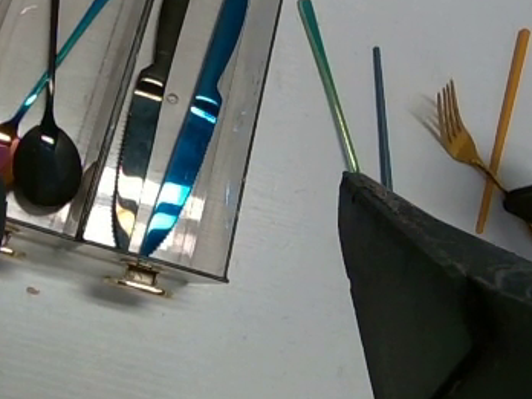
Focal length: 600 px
How far does the hand need to go straight ahead to be even with the black handle at pixel <176, 0>?
(A) 46.0 cm (B) 88.2 cm (C) 23.9 cm (D) 169.4 cm
-> (C)
does the gripper need to shift left to line up with the black spoon
(A) No (B) Yes
-> (B)
Work out how far left or right the gold fork at pixel <451, 133> is from the claw.
(A) right 20.4 cm (B) left 20.4 cm
-> (A)
